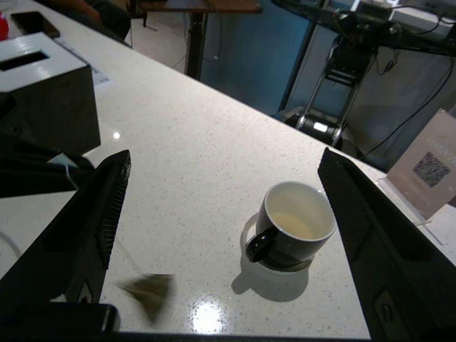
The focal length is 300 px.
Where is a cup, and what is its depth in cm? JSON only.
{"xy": [296, 223], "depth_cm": 39.3}
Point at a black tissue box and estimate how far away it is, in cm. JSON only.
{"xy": [34, 85], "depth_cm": 38.1}
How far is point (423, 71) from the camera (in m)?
1.393
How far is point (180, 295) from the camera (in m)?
0.367
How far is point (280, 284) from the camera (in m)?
0.391
